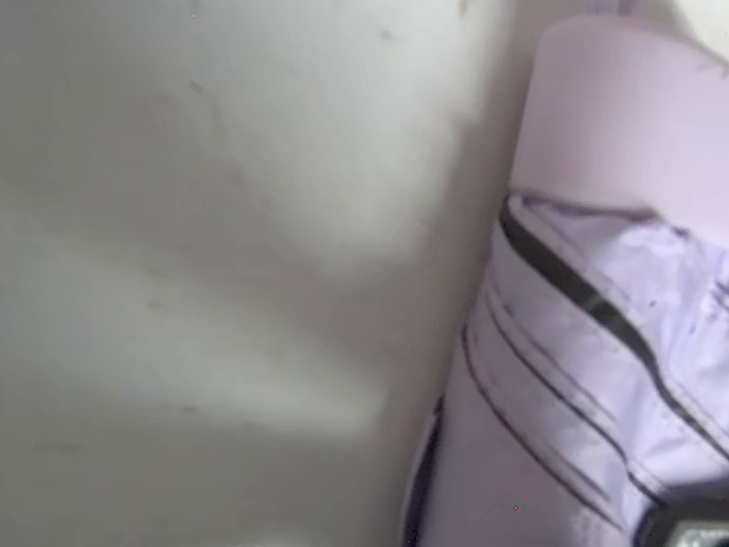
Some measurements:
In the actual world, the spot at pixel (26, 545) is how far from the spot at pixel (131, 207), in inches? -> about 1.4 inches
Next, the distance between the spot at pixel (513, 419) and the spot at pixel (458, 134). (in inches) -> about 1.5 inches
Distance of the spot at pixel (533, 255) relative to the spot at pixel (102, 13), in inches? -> about 2.0 inches
